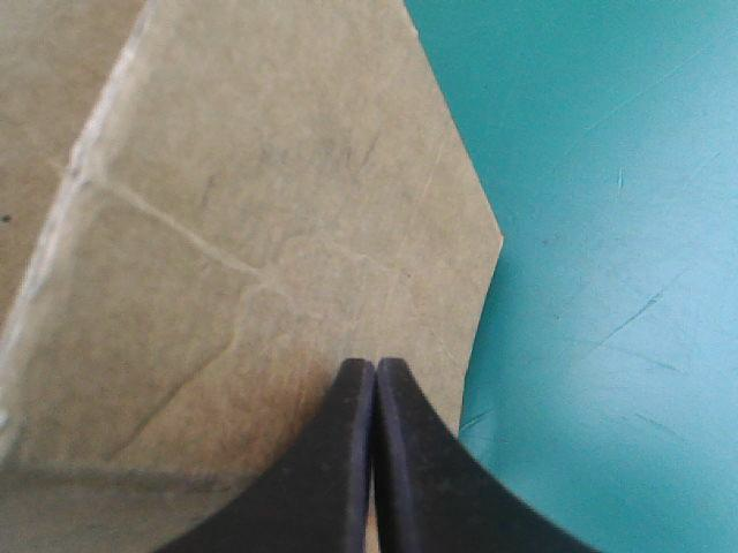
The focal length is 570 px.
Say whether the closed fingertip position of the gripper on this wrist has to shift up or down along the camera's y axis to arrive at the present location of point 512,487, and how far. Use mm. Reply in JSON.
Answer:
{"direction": "down", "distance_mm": 62}

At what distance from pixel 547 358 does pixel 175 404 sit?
6.95 inches

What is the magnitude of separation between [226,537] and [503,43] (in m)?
0.279

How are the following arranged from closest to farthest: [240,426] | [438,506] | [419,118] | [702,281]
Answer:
[438,506]
[240,426]
[419,118]
[702,281]

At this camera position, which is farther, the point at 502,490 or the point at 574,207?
the point at 574,207

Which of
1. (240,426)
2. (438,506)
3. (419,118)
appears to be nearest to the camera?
(438,506)

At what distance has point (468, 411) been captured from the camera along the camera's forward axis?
0.794ft

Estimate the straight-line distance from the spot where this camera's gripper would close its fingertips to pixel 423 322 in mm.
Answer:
52

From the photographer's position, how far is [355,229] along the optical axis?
0.129m

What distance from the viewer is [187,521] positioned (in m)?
0.099

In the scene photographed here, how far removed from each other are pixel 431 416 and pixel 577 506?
15.3 centimetres

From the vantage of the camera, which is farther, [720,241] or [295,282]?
[720,241]

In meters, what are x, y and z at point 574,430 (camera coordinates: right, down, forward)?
(0.079, 0.069, 0.220)

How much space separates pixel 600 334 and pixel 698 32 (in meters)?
0.141

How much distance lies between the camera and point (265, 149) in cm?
10.1

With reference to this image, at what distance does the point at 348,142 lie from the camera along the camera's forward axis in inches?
4.79

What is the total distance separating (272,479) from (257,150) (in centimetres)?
5.3

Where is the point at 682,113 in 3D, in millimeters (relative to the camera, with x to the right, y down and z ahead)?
(132, -57, 242)

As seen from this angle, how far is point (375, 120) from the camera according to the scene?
12.9cm

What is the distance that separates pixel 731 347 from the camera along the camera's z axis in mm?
205

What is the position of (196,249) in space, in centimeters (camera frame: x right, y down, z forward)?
(-2.7, 0.0, 9.0)

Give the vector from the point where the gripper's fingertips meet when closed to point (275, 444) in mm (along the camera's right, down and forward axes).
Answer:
(-20, 7, -8)

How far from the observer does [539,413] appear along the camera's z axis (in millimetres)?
228

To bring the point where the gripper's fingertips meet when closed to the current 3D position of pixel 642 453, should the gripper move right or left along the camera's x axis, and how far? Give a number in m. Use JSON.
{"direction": "right", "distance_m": 0.098}

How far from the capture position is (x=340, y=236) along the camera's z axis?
0.124m

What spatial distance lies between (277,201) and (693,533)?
0.190 metres

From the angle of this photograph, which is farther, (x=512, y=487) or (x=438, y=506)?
(x=512, y=487)
